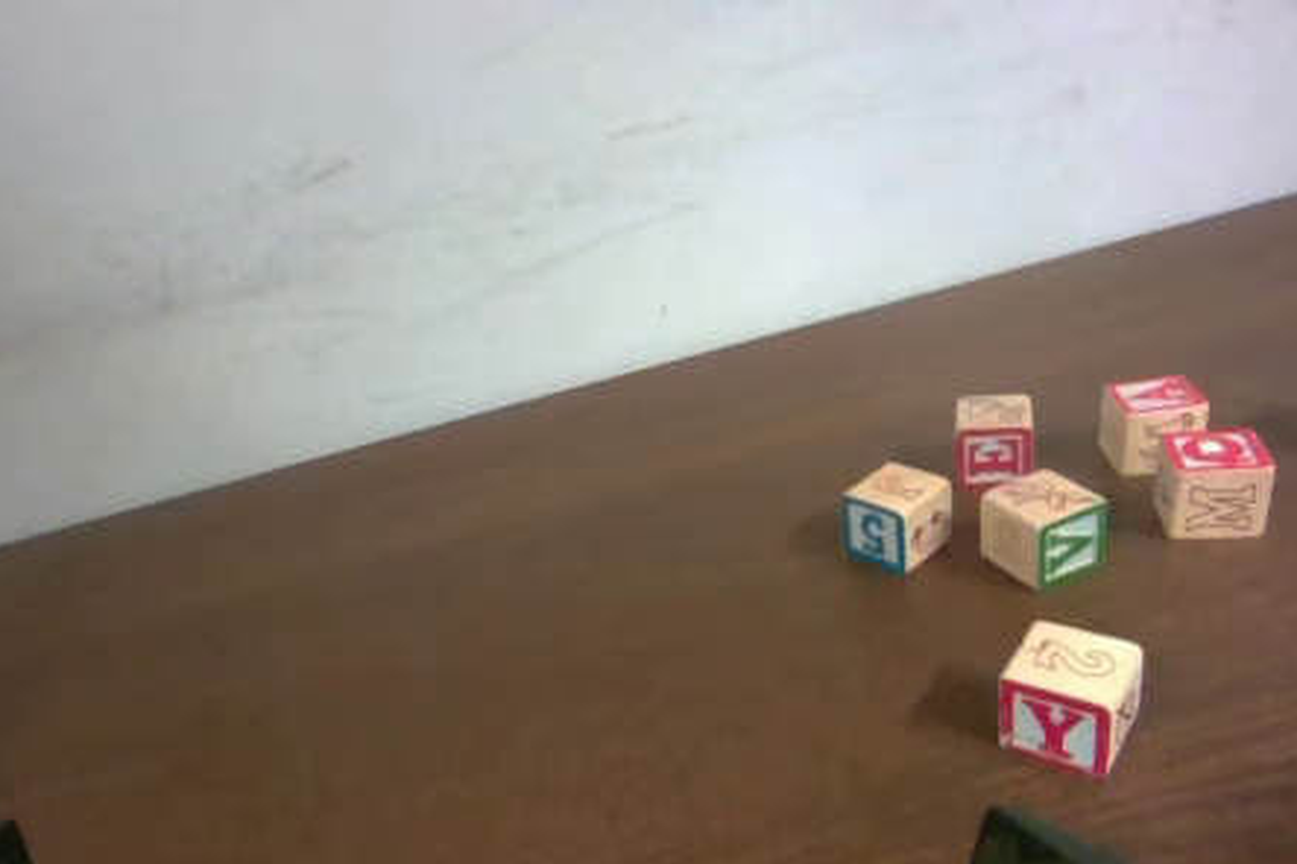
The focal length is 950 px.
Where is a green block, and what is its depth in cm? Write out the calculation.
Position in the image: (1075, 537)
Edges: (1036, 561), (1107, 532)
Span in pixels = sqrt((1107 - 1036)^2 + (561 - 532)^2) = 77 px
Real span ≈ 3.0 cm
Depth = focal length * real span / span in pixels = 950 * 3.0 / 77 = 37.0 cm
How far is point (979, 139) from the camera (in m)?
0.576
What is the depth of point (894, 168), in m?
0.581
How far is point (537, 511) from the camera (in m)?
0.502
